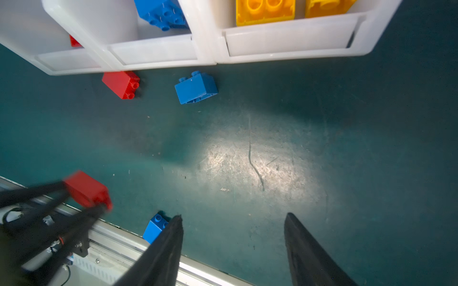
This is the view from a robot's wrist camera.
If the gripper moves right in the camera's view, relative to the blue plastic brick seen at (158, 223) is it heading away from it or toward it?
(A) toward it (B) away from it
(B) away from it
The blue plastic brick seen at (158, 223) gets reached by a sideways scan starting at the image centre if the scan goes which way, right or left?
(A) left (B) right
(A) left
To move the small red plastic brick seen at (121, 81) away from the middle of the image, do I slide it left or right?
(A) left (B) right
(A) left
